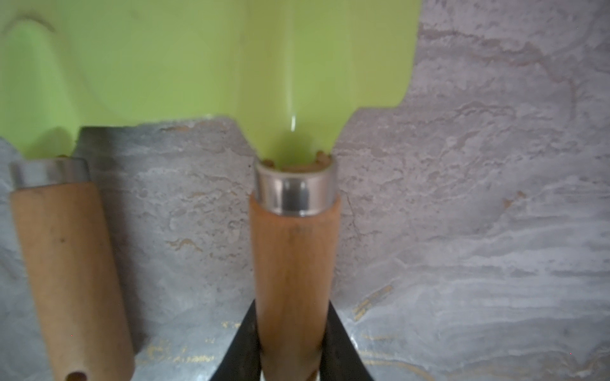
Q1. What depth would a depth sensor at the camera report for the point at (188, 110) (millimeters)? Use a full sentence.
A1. Measured from the camera, the point at (188, 110) is 83 mm away.

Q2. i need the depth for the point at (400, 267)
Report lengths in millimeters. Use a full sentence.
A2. From where the picture was taken, the point at (400, 267) is about 99 mm away.

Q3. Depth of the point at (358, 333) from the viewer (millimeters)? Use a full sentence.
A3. The point at (358, 333) lies at roughly 100 mm from the camera.

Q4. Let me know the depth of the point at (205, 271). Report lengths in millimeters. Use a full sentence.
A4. As far as I can tell, the point at (205, 271) is 95 mm from the camera.

